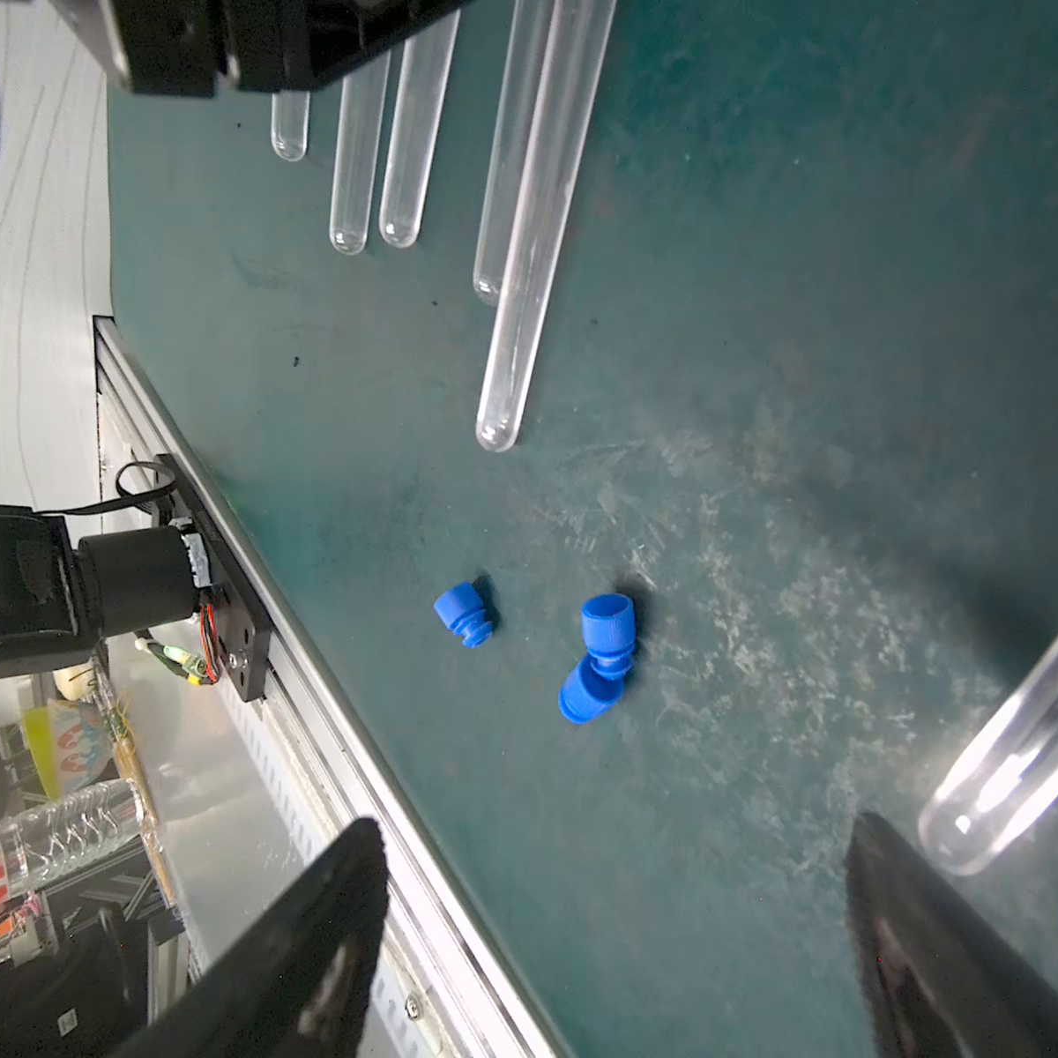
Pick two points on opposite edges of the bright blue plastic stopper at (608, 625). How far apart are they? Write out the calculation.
Actual span ≈ 2.4 cm
Endpoints: (606, 594), (612, 679)
Apparent span = √((612 - 606)² + (679 - 594)²) = 85 px
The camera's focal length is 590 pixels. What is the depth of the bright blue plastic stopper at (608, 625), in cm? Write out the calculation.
Depth = focal length · actual span / apparent span = 590 · 2.4 / 85 = 16.7 cm
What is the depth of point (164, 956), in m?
0.62
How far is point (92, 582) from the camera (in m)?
0.35
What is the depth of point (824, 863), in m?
0.15
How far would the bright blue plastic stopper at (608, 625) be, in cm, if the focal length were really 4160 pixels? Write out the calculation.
Depth = focal length · actual span / apparent span = 4160 · 2.4 / 85 = 117.5 cm
